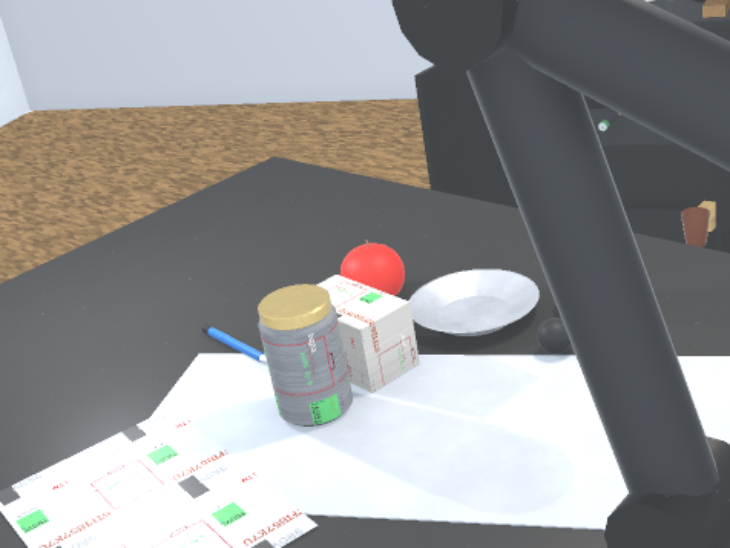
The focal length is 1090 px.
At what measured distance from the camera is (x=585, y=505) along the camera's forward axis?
3.121 feet

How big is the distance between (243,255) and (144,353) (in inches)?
10.63

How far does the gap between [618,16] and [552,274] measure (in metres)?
0.156

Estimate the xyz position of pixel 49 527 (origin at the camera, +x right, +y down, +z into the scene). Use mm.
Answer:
(-304, 244, 1054)

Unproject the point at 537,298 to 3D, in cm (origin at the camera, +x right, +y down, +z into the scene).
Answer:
(20.1, 2.9, 126.1)

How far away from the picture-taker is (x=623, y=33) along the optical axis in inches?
21.53

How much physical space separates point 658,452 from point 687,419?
0.026 meters

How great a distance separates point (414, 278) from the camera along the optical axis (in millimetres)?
1411

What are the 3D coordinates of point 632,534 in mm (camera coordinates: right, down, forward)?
(166, 162, 665)

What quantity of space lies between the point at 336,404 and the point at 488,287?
0.299 m

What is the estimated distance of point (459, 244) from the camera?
1481 millimetres

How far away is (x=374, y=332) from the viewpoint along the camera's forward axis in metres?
1.155

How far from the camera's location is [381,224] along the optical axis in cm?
158.4

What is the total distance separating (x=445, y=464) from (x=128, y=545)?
306 mm

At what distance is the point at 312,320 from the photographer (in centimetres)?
108.4

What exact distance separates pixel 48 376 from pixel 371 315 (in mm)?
434

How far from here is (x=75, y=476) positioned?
1.125 m

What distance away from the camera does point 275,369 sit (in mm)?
1113
